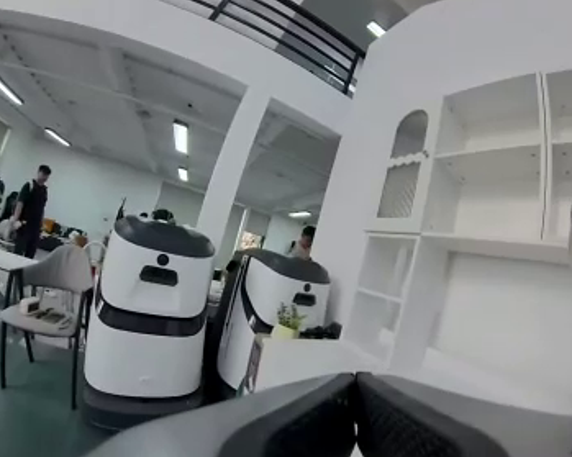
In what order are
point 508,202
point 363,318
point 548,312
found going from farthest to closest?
point 363,318 → point 508,202 → point 548,312

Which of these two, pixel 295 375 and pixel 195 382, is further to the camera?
pixel 195 382

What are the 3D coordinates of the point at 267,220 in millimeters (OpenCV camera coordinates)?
(-373, -170, 5209)

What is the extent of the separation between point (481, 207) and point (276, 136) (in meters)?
2.393

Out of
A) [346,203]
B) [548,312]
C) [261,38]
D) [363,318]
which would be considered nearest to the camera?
[548,312]

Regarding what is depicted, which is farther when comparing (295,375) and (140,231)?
(140,231)

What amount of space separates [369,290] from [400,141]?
2.217 ft

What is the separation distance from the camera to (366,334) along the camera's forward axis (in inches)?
39.99

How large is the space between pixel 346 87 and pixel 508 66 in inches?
69.04

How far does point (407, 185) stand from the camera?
0.903 metres

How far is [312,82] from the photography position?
214.4 centimetres

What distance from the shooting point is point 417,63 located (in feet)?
5.072

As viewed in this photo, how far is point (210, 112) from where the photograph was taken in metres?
2.986

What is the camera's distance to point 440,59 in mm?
1329

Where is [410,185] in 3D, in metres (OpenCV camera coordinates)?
(0.480, -0.179, 0.889)

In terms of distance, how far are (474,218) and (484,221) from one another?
0.155 ft

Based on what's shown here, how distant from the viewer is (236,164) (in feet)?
6.445

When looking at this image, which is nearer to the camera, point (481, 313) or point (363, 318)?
point (481, 313)

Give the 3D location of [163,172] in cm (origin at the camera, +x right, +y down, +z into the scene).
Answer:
(-259.2, -117.8, 520.8)

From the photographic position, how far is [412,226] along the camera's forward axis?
82.0 cm

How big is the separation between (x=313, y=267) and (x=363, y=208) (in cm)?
54.6

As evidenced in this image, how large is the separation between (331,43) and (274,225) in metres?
3.343

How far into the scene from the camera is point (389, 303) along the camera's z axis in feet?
3.497
